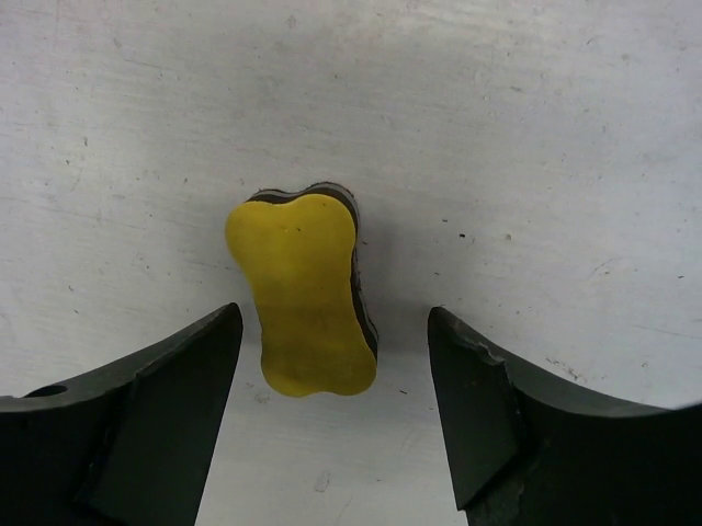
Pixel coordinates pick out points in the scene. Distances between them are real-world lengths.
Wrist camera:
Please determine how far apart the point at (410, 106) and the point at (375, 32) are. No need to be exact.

2 cm

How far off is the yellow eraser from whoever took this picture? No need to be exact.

13 cm

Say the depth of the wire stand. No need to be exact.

can't see any wire stand

